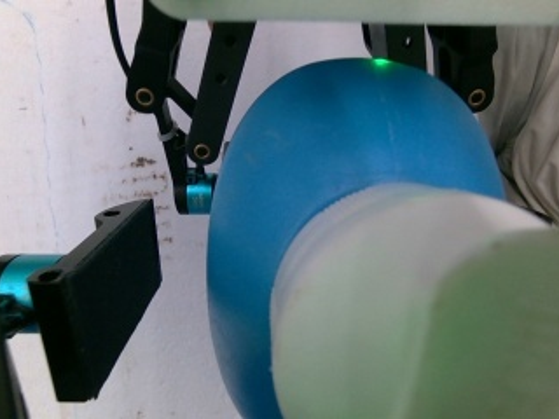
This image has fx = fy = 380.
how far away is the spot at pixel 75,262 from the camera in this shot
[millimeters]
74 mm or so.

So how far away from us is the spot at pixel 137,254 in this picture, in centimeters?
Depth: 9.7 cm.

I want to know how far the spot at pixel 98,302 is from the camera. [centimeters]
Approximately 7.8 cm.

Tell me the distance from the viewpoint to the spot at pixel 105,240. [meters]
Depth: 0.084 m.

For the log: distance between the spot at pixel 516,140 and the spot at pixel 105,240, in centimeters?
Looks like 44.9 cm.

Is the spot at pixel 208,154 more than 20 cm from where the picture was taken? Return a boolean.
False

